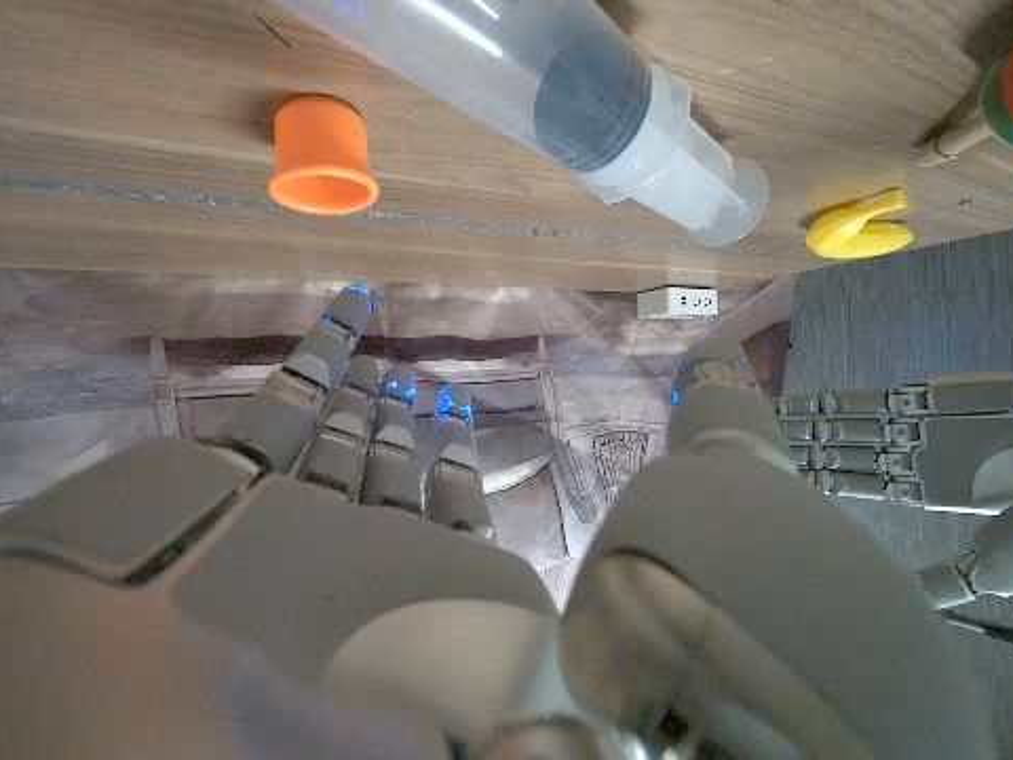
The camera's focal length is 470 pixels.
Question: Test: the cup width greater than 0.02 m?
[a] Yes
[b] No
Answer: [a] Yes

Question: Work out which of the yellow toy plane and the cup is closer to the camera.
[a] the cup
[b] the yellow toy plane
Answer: [a] the cup

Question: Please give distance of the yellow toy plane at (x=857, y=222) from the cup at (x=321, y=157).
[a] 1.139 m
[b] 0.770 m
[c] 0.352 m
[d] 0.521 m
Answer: [d] 0.521 m

